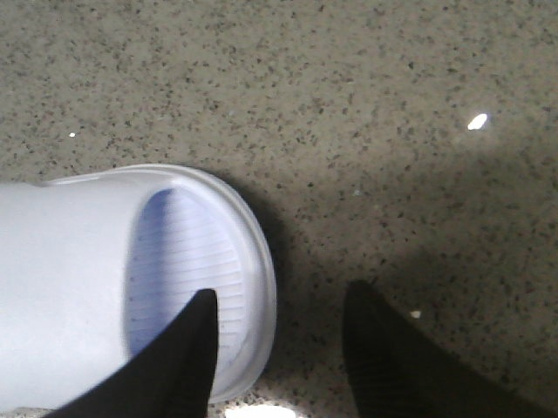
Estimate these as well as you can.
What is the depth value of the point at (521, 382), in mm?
143 millimetres.

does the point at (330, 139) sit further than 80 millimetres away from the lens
Yes.

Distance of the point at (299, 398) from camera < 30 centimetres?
Yes.

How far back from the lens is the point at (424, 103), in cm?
17.8 centimetres.

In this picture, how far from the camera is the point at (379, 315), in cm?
9.2 centimetres.

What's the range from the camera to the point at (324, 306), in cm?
16.7 centimetres.

